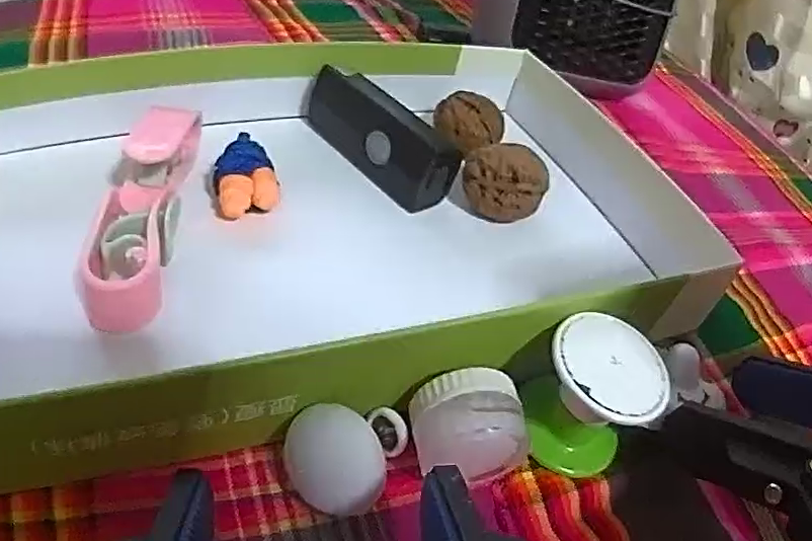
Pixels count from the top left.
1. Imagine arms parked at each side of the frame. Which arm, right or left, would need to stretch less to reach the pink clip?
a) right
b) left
b) left
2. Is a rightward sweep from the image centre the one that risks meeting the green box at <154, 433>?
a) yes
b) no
b) no
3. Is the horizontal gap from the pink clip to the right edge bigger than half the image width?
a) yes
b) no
a) yes
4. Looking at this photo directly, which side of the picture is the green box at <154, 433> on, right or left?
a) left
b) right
a) left
